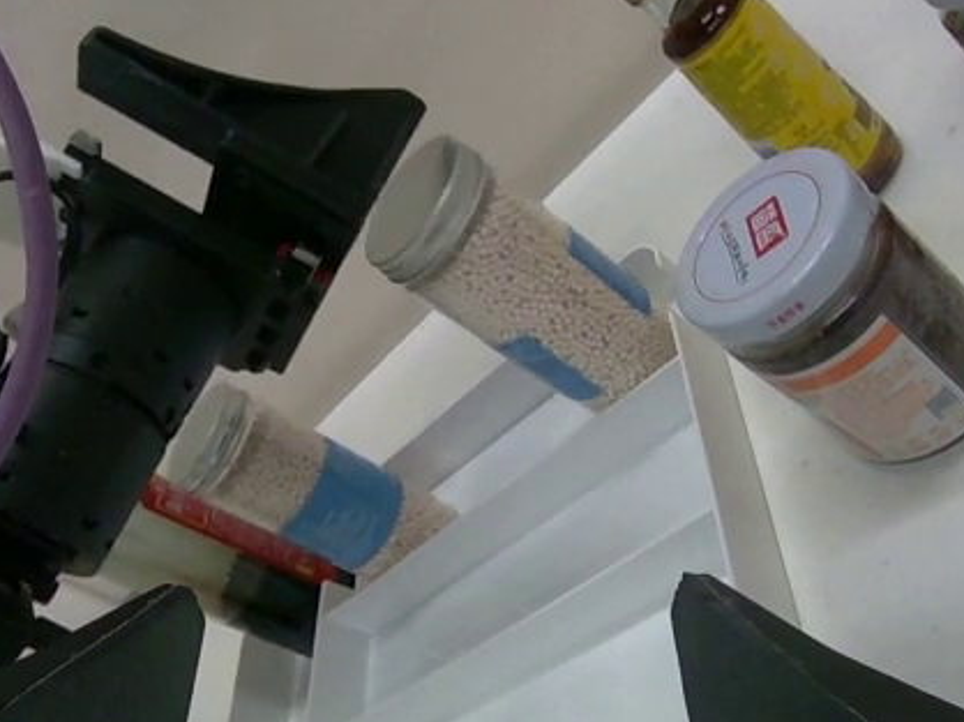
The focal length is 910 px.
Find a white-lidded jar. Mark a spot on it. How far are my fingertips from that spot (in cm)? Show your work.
Where the fingertips would meet: pixel (435, 599), depth ≈ 14.9 cm
White-lidded jar: pixel (473, 247), depth ≈ 33.9 cm
Ahead = object depth - fingertip depth = 33.9 - 14.9 = 19.0 cm
Right of the fingertips ≈ 0.8 cm
Down from the fingertips ≈ -10.6 cm
Straight-line distance = √(ahead² + right² + down²) = √(19.0² + 0.8² + (-10.6)²) = 21.8 cm
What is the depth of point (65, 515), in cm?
26.8
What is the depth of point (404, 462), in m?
0.537
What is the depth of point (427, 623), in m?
0.493
